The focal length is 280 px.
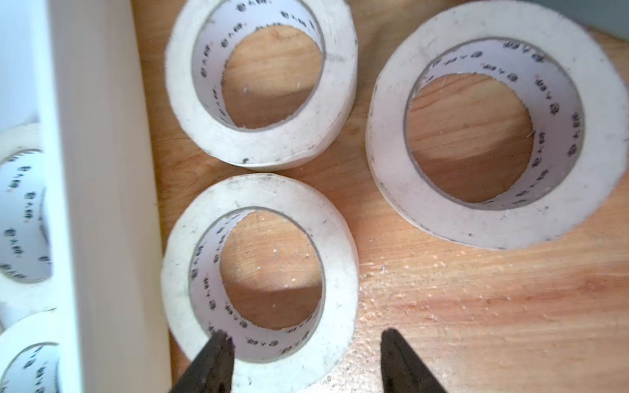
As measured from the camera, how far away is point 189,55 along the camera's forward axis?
16.6 cm

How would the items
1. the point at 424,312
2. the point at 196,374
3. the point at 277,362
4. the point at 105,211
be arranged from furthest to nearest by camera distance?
the point at 424,312 > the point at 277,362 > the point at 105,211 > the point at 196,374

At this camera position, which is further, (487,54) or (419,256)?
(419,256)

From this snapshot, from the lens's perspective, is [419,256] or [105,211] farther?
[419,256]

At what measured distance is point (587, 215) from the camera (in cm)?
13.7

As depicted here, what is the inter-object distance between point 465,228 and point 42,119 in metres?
0.196

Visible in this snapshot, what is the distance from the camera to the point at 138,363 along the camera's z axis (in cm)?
15.2

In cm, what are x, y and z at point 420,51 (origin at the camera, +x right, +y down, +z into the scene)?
(5.5, -7.1, 14.8)

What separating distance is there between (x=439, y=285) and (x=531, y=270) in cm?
5.2

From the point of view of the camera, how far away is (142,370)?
0.155 metres

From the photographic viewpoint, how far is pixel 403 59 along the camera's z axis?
14.9 cm

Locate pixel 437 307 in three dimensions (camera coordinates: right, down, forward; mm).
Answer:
(76, 64, 181)

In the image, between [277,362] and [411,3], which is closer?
[277,362]

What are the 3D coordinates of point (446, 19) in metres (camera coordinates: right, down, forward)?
(0.068, -0.086, 0.146)

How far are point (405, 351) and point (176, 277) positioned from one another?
136 mm

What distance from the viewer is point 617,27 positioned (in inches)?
6.00

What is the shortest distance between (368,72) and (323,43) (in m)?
0.044

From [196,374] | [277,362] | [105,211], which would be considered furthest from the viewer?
[277,362]

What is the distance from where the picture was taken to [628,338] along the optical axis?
167 millimetres

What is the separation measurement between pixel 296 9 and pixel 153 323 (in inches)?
7.80

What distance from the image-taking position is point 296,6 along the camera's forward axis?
16.4cm

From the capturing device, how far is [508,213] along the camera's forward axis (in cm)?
14.2

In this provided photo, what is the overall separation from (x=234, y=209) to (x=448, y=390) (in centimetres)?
16.5
